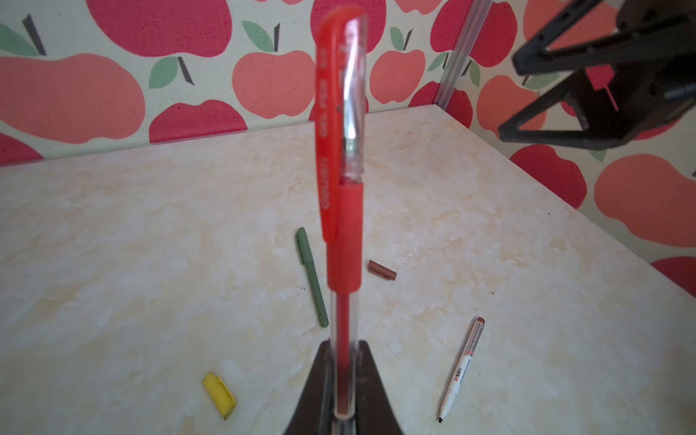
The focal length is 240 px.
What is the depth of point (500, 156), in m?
0.617
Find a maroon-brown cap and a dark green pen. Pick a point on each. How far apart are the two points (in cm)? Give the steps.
Maroon-brown cap: pixel (378, 269), depth: about 34.5 cm
Dark green pen: pixel (301, 236), depth: about 35.8 cm
Difference in the image plane: about 11.9 cm
Depth difference = 35.8 - 34.5 = 1.3 cm
Straight-line distance = sqrt(difference in the image plane^2 + depth difference^2) = sqrt(11.9^2 + 1.3^2) = 12.0 cm
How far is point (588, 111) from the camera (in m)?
0.188
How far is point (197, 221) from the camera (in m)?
0.360
